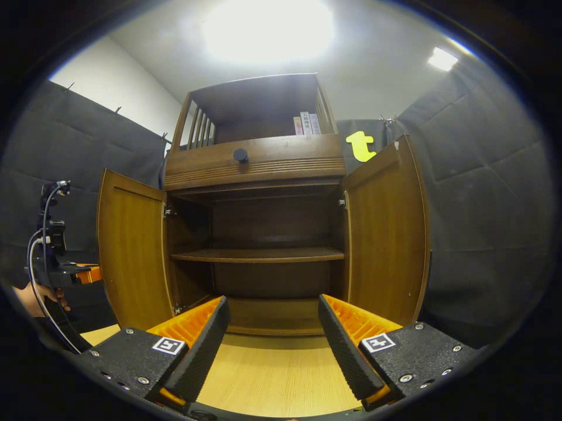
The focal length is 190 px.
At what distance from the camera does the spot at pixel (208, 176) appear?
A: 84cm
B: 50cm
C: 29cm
B
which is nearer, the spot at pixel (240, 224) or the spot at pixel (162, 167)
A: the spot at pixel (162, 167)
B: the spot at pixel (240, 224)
B
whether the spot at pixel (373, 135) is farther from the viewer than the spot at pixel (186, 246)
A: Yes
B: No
A
